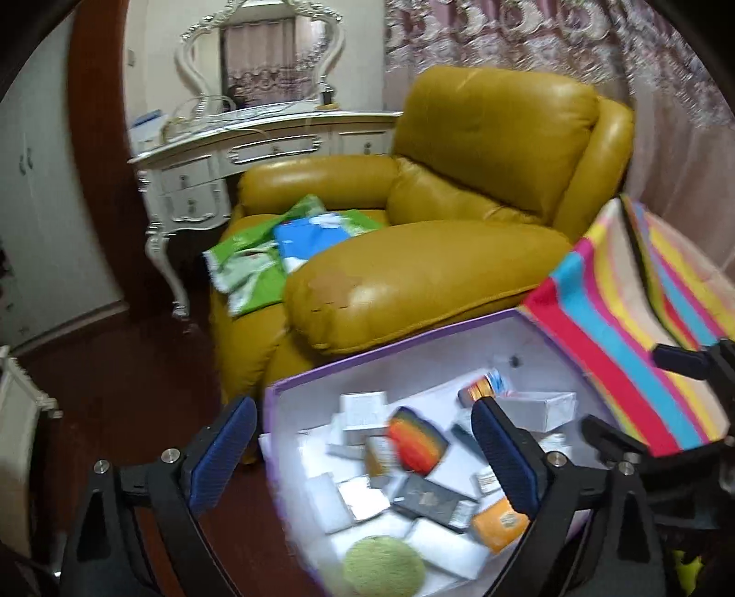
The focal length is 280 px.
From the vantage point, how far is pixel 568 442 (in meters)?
0.251

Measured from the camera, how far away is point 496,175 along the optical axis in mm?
548

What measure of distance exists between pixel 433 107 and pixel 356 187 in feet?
1.127

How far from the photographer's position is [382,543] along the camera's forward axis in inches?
7.04

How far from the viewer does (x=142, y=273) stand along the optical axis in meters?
1.001

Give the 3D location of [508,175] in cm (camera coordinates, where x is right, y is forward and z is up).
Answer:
(31.7, 51.7, 30.7)

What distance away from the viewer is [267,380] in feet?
1.355

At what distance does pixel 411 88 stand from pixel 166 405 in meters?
1.339

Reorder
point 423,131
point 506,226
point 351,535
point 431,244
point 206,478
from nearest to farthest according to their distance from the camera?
point 206,478, point 351,535, point 431,244, point 506,226, point 423,131

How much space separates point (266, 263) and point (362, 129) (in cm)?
75.3

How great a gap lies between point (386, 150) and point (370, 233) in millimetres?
885

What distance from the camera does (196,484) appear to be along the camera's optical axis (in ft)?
0.194

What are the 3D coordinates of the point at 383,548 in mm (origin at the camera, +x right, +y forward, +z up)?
(16, 174, -190)

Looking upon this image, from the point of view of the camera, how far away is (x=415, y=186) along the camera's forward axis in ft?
2.552

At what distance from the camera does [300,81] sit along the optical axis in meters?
1.031

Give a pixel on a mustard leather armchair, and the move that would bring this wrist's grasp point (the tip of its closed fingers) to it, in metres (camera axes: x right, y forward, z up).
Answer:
(460, 230), offset (0.134, 0.242, 0.153)

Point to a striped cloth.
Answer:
(643,322)

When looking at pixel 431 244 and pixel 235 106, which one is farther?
pixel 235 106

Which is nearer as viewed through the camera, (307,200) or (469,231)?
(469,231)

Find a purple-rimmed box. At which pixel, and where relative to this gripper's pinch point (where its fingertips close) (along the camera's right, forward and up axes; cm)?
(391, 350), offset (2.5, 13.7, 0.1)
